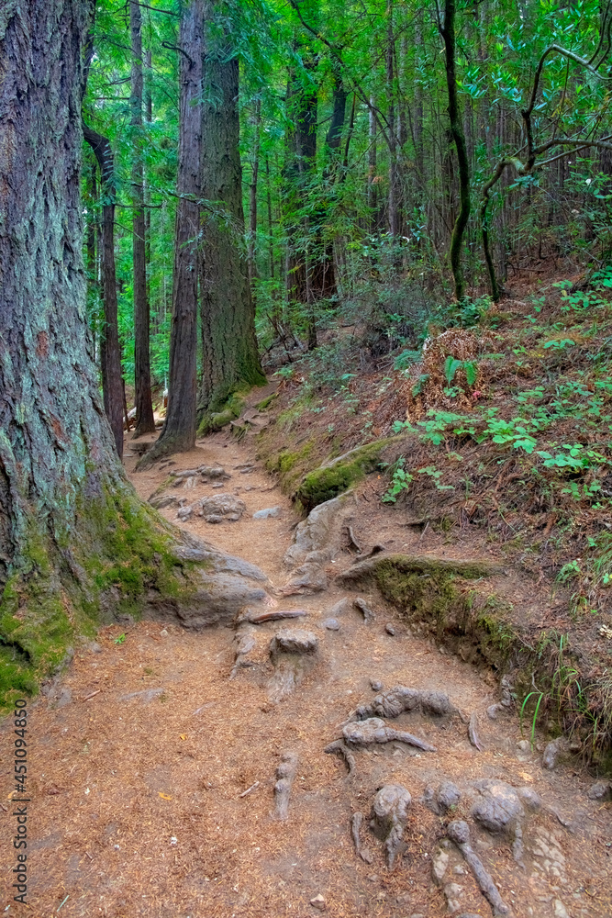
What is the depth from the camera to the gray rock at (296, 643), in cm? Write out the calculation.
Edges: (270, 642), (318, 641)
Real size across the line of sight ≈ 29.9 cm
Size in pixels = √((318 - 270)² + (642 - 641)²) = 48 px
Focal length ≈ 510 px
Distance from the camera = focal length · real size / size in pixels = 510 · 29.9 / 48 = 317.7 cm
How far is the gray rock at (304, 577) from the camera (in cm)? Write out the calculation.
Edges: (279, 590), (326, 578)
Real size across the line of sight ≈ 38.3 cm
Size in pixels = √((326 - 279)² + (590 - 578)²) = 49 px
Distance from the camera = focal length · real size / size in pixels = 510 · 38.3 / 49 = 398.6 cm
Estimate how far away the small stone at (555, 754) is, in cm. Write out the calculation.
Edges: (565, 738), (542, 766)
Real size across the line of sight ≈ 16.6 cm
Size in pixels = √((565 - 542)² + (766 - 738)²) = 36 px
Distance from the camera = focal length · real size / size in pixels = 510 · 16.6 / 36 = 235.2 cm
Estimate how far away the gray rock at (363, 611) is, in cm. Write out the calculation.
Edges: (356, 597), (370, 620)
Real size across the line of sight ≈ 19.3 cm
Size in pixels = √((370 - 356)² + (620 - 597)²) = 27 px
Distance from the camera = focal length · real size / size in pixels = 510 · 19.3 / 27 = 364.6 cm
